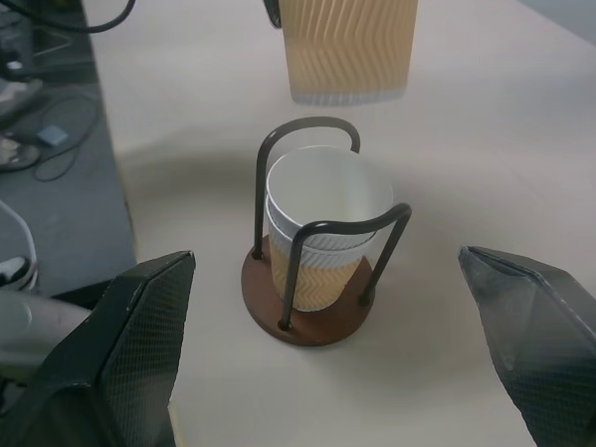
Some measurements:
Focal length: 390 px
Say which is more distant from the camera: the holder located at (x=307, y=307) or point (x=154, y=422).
The farther one is the holder located at (x=307, y=307).
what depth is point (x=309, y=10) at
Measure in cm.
About 17.8 centimetres.
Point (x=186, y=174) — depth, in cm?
Around 37.5 centimetres.
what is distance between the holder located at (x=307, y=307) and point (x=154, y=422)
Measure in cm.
It comes to 20.8 centimetres.
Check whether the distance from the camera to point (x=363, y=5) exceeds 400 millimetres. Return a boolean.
false
